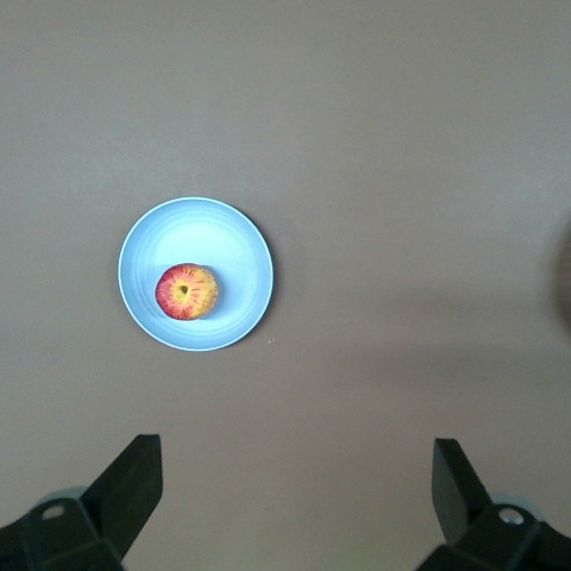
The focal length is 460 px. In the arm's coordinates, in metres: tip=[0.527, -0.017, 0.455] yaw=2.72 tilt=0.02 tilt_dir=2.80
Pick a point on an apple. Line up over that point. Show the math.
Apple: pixel (186, 290)
Going straight down, the gripper lands at: (314, 307)
Offset right in the image ~ -0.153 m
Offset up in the image ~ 0.030 m
Image right, in the arm's axes = (cos(yaw), sin(yaw)) = (cos(2.72), sin(2.72)) = (-0.912, 0.409)
Image up, in the arm's axes = (-sin(yaw), cos(yaw)) = (-0.409, -0.912)
Move = offset right * image right + offset up * image up = -0.153 * (-0.912, 0.409) + 0.030 * (-0.409, -0.912) = (0.127, -0.090) m
New position = tip + move = (0.527, -0.017) + (0.127, -0.090) = (0.654, -0.107) m
Length of the move = sqrt(0.127**2 + (-0.090)**2) = 0.156 m
Lined up to begin with (within 0.02 m)? 0.156 >= 0.02, so no
